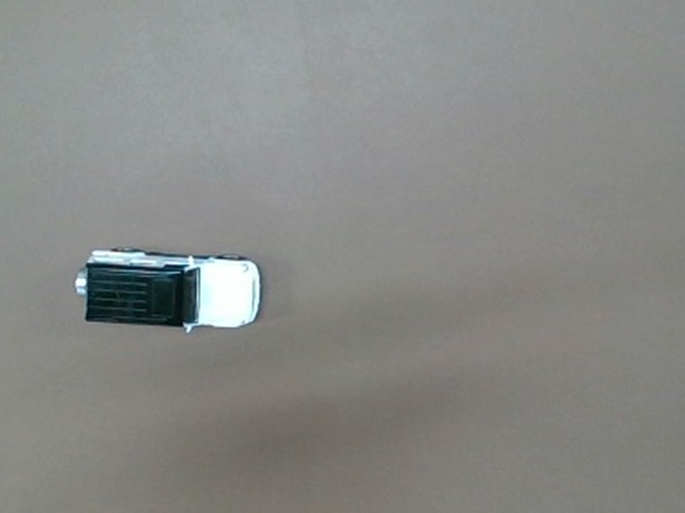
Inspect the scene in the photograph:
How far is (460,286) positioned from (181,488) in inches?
11.10

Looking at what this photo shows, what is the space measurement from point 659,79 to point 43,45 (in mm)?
455

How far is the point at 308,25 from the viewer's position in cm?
51.5

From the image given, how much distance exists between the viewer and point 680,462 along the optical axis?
0.579 meters

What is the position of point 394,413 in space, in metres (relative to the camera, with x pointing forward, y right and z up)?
(0.559, 0.042, -0.129)

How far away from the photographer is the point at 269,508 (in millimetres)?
565

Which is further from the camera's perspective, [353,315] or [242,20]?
[353,315]

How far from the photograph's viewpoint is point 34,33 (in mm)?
504

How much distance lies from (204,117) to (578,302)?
32.4 cm

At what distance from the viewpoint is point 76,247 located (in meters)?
0.528

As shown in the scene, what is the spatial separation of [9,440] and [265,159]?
12.13 inches

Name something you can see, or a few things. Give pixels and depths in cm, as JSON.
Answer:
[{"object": "jeep", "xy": [172, 294], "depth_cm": 49.1}]

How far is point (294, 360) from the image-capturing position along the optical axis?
1.802 feet

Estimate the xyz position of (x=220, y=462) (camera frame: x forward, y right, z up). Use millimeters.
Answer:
(557, -100, -169)

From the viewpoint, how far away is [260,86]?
20.43 inches

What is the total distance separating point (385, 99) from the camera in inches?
20.68

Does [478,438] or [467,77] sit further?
[478,438]
